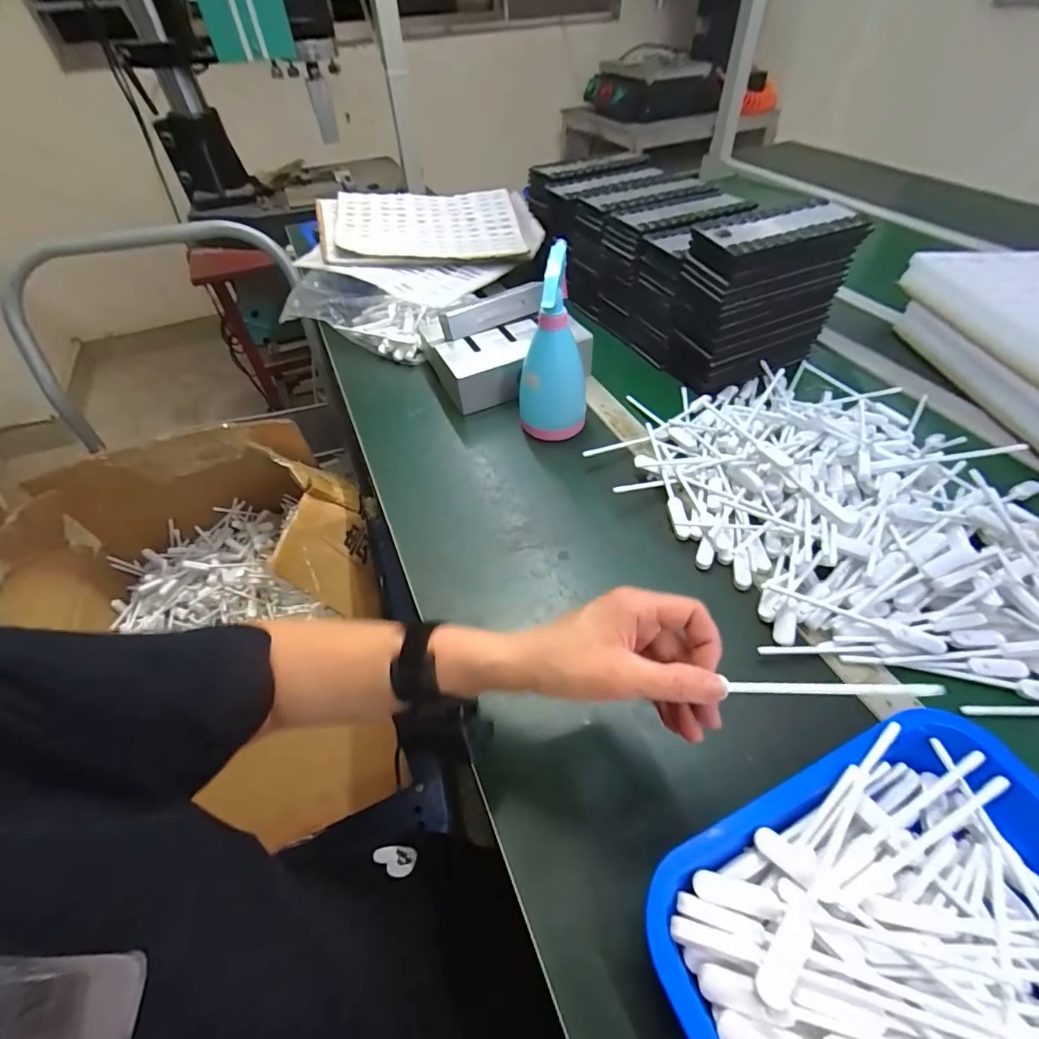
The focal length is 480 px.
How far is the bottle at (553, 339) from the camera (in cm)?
55.6
